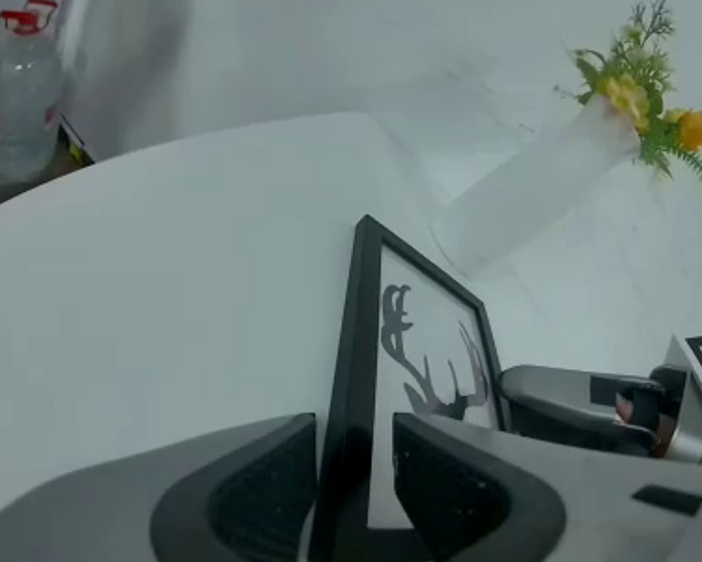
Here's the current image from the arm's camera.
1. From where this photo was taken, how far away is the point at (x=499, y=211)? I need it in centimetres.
28.2
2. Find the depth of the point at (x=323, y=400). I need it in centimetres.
13.0
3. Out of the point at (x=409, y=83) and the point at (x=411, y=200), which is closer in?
point at (x=411, y=200)
